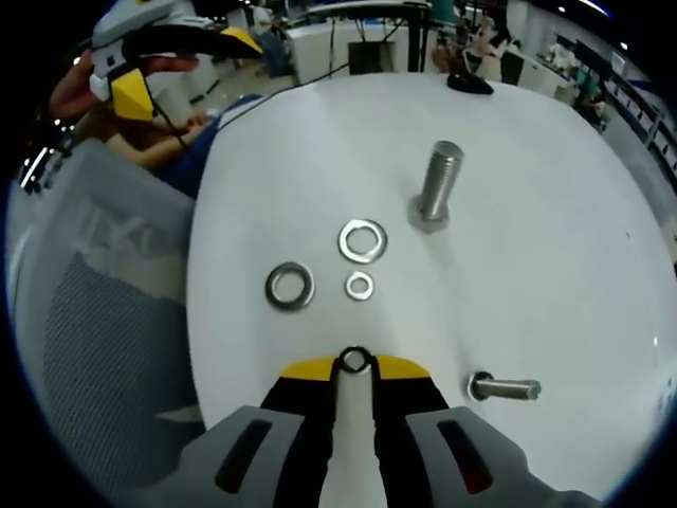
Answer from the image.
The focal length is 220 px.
### Need depth of the spot at x=422, y=202 from the camera.
14.7 cm

### The spot at x=388, y=88 or the spot at x=366, y=177, farther from camera?
the spot at x=388, y=88

### How far away from the viewer does the spot at x=181, y=161 sit?
46.5 cm

### The spot at x=451, y=391 is how far from the camera?
11.0 cm

### Of the spot at x=333, y=152 and the spot at x=182, y=113, which sits deeper in the scene?
the spot at x=182, y=113

### The spot at x=333, y=152 and the spot at x=451, y=391: distance?
22.9 cm

### How far does the spot at x=422, y=202 sit from the spot at x=388, y=88?
28.4 cm

